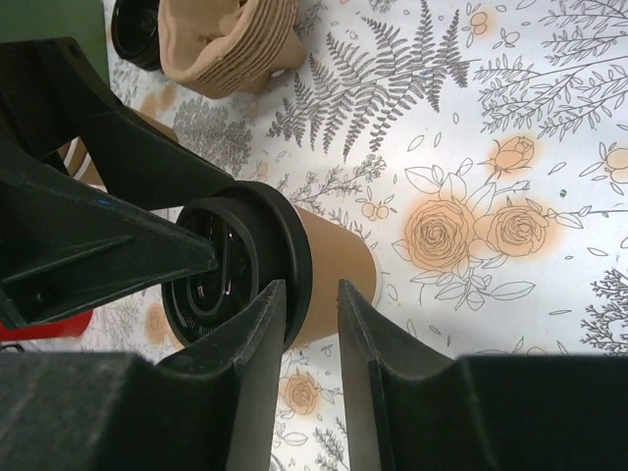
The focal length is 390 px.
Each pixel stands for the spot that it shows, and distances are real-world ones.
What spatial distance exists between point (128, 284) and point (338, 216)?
0.141 meters

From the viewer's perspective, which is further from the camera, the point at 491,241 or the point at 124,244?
the point at 491,241

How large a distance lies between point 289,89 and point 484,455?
0.304 m

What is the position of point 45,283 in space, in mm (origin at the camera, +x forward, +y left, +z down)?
(161, 113, 18)

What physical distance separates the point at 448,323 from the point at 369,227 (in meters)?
0.075

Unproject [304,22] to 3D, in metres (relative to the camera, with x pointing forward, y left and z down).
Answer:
(0.300, 0.008, -0.171)

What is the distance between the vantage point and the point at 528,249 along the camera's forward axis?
0.624ft

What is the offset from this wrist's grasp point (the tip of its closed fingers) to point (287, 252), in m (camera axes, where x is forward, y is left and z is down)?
(0.006, 0.010, -0.014)

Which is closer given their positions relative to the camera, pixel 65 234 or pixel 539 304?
pixel 65 234

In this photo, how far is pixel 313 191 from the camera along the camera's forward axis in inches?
10.88

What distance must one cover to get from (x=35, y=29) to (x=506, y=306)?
0.559 m

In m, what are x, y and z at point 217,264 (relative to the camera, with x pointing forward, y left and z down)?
(0.167, 0.042, 0.011)

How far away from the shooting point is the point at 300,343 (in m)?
0.174

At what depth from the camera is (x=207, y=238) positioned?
0.168 m

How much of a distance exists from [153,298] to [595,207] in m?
0.367

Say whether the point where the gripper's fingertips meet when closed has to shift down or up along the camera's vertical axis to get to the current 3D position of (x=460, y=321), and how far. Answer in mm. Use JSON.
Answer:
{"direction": "down", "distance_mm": 25}

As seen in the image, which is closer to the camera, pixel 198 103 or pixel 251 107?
pixel 251 107

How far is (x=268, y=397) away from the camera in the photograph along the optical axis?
102 millimetres

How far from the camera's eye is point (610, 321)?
0.168 meters

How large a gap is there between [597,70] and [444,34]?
3.35 inches

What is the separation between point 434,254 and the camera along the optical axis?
0.718 feet

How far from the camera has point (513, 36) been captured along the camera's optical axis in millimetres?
205

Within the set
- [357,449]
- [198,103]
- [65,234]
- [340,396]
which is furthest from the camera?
[198,103]

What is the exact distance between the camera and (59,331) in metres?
0.450

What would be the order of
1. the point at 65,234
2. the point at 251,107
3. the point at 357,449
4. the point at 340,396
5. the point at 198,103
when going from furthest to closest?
the point at 198,103 → the point at 251,107 → the point at 340,396 → the point at 65,234 → the point at 357,449

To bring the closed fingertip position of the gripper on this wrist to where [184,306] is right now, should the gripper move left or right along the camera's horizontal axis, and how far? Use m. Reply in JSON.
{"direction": "left", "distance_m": 0.060}

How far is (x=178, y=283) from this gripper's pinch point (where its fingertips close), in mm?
71
